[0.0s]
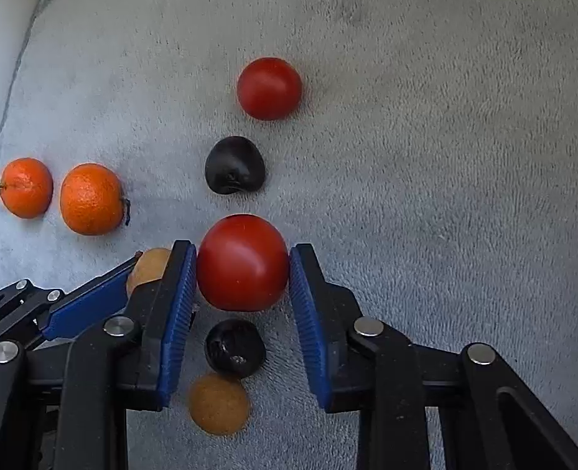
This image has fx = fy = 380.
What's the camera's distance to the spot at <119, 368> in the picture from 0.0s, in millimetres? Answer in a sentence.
The depth of the spot at <119, 368> in the picture from 0.0s is 73mm.
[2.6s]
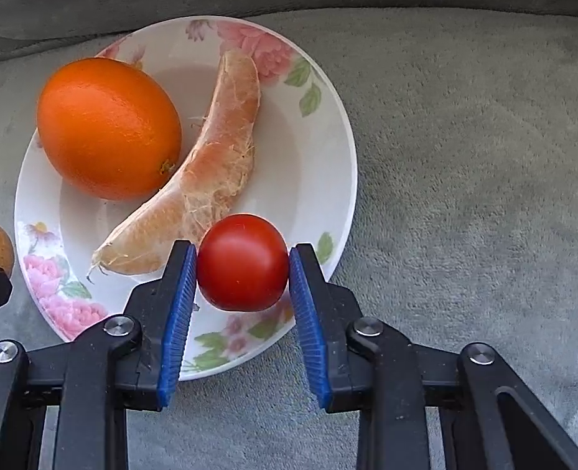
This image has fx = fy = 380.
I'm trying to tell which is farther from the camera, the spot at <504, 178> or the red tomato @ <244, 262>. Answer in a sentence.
Of the spot at <504, 178> and the red tomato @ <244, 262>, the one with the larger depth is the spot at <504, 178>.
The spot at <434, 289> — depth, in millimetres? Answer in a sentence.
In camera coordinates, the spot at <434, 289> has a depth of 164mm.
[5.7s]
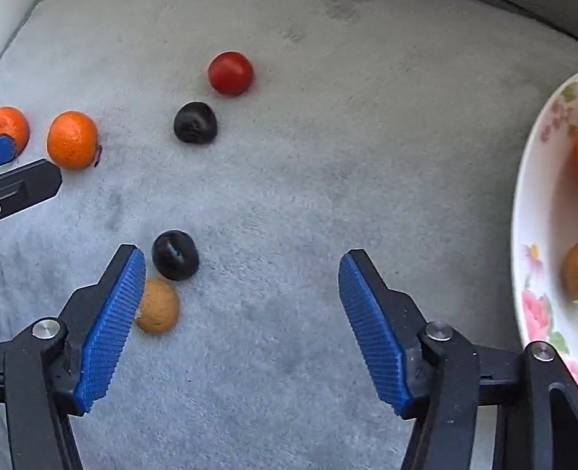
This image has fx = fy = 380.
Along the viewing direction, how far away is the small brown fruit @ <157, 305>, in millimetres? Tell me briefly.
The small brown fruit @ <157, 305> is at a depth of 170mm.
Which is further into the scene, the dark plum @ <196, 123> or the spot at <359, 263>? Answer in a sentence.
Between the spot at <359, 263> and the dark plum @ <196, 123>, the one that lies farther from the camera is the dark plum @ <196, 123>.
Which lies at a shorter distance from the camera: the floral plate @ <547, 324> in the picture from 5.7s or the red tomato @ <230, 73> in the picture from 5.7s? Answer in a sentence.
Checking the floral plate @ <547, 324> in the picture from 5.7s against the red tomato @ <230, 73> in the picture from 5.7s, the one with less depth is the floral plate.
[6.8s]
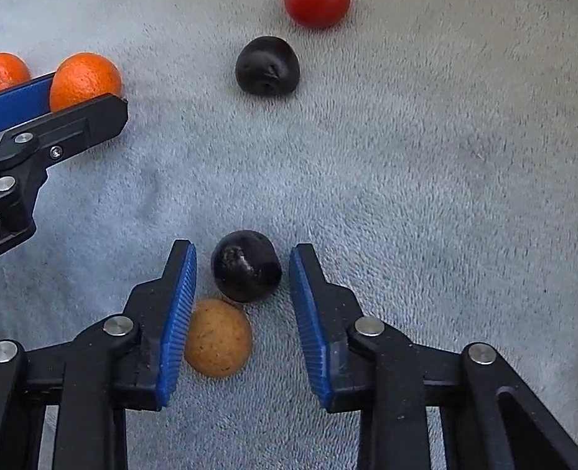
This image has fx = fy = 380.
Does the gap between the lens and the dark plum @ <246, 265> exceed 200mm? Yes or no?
no
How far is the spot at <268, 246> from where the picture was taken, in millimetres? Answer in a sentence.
Relative to the camera, the spot at <268, 246> sits at a depth of 125mm.
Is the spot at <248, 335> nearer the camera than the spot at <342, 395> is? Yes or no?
no
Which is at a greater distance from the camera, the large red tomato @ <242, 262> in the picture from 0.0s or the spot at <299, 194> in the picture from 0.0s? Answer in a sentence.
Of the two, the large red tomato @ <242, 262> in the picture from 0.0s and the spot at <299, 194> in the picture from 0.0s, the farther is the spot at <299, 194> in the picture from 0.0s.
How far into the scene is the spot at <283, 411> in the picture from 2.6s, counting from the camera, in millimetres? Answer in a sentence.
The estimated depth of the spot at <283, 411> in the picture from 2.6s from the camera is 165mm.
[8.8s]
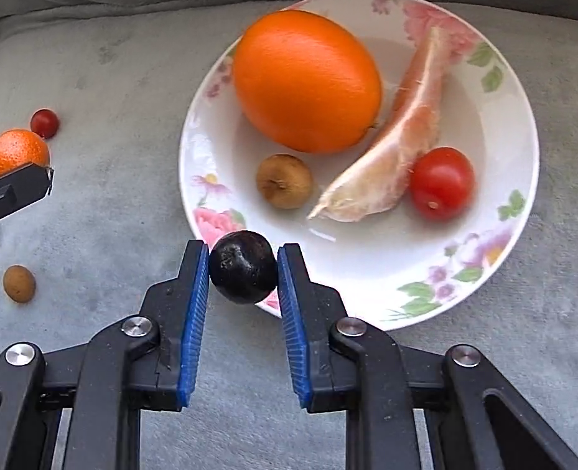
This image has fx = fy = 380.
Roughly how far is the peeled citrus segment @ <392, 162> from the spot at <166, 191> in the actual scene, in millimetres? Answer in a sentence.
The vector from the peeled citrus segment @ <392, 162> to the spot at <166, 191> has a length of 137mm.
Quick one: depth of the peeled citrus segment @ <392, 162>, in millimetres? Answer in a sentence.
The z-distance from the camera to the peeled citrus segment @ <392, 162> is 158mm.
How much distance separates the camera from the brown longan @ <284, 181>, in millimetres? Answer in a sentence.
The distance between the lens and the brown longan @ <284, 181> is 178mm.
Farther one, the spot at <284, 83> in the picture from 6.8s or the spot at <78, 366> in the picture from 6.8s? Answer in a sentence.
Given the spot at <284, 83> in the picture from 6.8s and the spot at <78, 366> in the picture from 6.8s, the farther one from the lens is the spot at <284, 83> in the picture from 6.8s.
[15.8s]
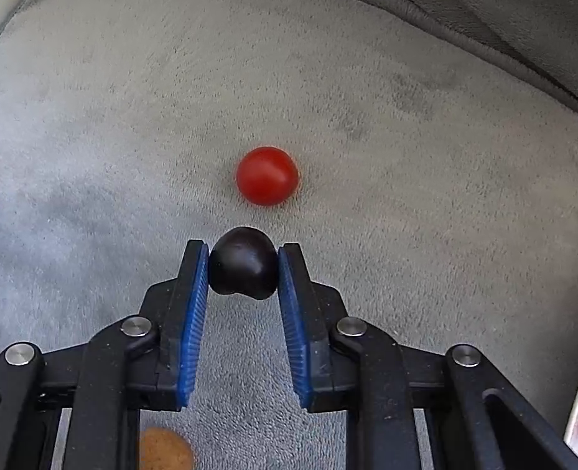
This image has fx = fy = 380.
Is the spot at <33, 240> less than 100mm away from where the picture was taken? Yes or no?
no
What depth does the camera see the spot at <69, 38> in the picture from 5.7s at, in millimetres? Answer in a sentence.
Along the camera's viewing axis, the spot at <69, 38> in the picture from 5.7s is 245mm out.
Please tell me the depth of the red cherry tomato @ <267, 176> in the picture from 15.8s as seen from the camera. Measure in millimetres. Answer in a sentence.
Looking through the camera, the red cherry tomato @ <267, 176> in the picture from 15.8s is about 151mm away.
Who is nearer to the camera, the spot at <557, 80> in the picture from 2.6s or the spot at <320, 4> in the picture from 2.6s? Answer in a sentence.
When the spot at <557, 80> in the picture from 2.6s and the spot at <320, 4> in the picture from 2.6s are compared by distance to the camera, the closer is the spot at <557, 80> in the picture from 2.6s.
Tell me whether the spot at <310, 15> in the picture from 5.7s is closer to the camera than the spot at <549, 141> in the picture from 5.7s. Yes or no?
no
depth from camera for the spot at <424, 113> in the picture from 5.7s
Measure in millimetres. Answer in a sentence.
The estimated depth of the spot at <424, 113> in the picture from 5.7s from the camera is 177mm.
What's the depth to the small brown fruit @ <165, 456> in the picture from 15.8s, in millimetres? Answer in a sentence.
The small brown fruit @ <165, 456> in the picture from 15.8s is at a depth of 130mm.
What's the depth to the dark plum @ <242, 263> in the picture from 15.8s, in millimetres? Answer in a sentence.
The estimated depth of the dark plum @ <242, 263> in the picture from 15.8s from the camera is 122mm.
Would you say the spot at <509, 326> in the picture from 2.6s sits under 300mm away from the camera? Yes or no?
yes
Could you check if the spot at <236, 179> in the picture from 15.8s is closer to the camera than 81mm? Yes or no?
no
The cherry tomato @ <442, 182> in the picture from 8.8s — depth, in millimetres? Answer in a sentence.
Along the camera's viewing axis, the cherry tomato @ <442, 182> in the picture from 8.8s is 156mm out.
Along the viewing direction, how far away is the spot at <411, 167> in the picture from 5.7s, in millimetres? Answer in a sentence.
From where the picture was taken, the spot at <411, 167> in the picture from 5.7s is about 175mm away.
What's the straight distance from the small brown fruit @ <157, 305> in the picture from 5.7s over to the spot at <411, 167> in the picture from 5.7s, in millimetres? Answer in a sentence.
Taking depth into account, the small brown fruit @ <157, 305> in the picture from 5.7s and the spot at <411, 167> in the picture from 5.7s are 135mm apart.
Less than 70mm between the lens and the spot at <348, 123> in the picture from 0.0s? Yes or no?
no
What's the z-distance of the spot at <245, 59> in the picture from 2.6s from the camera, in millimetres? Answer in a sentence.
From the lens, the spot at <245, 59> in the picture from 2.6s is about 152mm away.
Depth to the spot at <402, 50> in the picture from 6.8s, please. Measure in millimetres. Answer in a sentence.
The distance between the lens and the spot at <402, 50> in the picture from 6.8s is 125mm.
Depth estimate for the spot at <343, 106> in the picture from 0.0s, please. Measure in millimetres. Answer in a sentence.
The camera sees the spot at <343, 106> in the picture from 0.0s at a depth of 135mm.
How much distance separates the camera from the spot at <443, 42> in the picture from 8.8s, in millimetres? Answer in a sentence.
Looking through the camera, the spot at <443, 42> in the picture from 8.8s is about 160mm away.
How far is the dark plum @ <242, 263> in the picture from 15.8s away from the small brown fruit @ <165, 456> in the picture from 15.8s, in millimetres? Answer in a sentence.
Taking depth into account, the dark plum @ <242, 263> in the picture from 15.8s and the small brown fruit @ <165, 456> in the picture from 15.8s are 88mm apart.
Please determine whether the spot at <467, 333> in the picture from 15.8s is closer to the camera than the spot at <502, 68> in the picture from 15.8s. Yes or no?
yes
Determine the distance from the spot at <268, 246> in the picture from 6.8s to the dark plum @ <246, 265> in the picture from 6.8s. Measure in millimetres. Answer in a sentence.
Taking depth into account, the spot at <268, 246> in the picture from 6.8s and the dark plum @ <246, 265> in the picture from 6.8s are 10mm apart.
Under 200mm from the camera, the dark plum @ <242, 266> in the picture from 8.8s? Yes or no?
yes
